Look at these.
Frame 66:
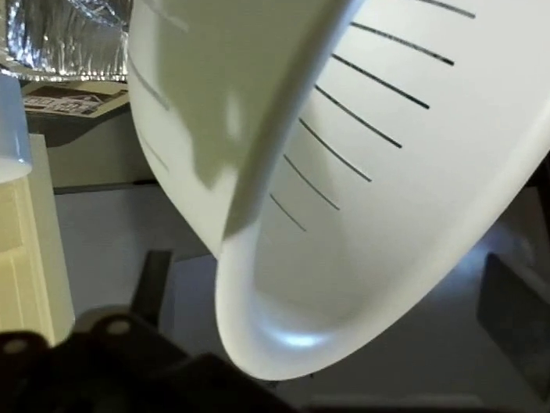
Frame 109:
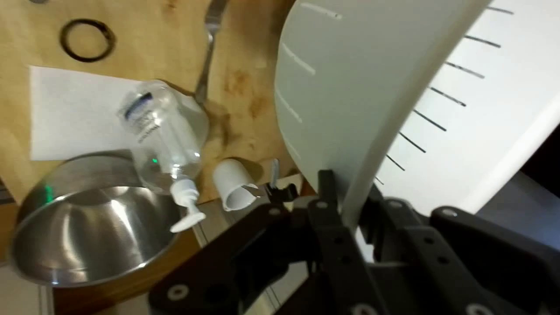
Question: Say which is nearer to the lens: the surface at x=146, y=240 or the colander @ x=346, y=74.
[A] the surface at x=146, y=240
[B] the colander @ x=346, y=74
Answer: B

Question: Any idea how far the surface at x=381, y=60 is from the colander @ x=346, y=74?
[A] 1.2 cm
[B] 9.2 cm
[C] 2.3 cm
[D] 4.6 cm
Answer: C

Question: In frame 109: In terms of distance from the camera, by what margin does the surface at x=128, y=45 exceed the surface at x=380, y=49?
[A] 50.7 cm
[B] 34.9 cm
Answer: B

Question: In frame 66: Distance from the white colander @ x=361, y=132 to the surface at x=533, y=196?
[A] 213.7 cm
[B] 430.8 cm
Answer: B

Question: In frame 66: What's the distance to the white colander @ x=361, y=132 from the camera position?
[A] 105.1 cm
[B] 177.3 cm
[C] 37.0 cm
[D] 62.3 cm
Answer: C

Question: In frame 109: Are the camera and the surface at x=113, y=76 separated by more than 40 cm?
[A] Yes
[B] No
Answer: A

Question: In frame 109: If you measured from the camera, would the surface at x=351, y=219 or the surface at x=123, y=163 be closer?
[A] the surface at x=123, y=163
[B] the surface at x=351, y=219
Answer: B

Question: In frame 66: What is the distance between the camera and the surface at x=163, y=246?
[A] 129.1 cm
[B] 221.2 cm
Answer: B

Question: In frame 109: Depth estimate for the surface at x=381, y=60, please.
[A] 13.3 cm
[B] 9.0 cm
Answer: A

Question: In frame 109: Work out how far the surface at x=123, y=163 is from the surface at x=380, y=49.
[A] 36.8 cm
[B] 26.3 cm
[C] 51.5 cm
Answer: C

